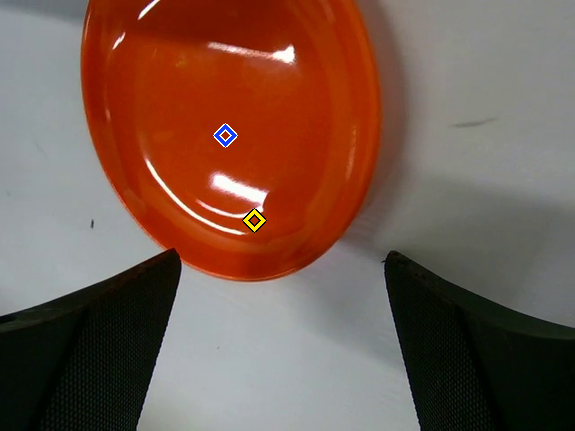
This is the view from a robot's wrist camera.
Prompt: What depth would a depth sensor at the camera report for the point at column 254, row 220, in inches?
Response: 6.7 in

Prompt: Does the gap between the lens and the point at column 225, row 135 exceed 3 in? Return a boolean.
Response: true

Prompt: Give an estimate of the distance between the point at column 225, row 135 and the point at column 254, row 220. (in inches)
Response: 1.7 in

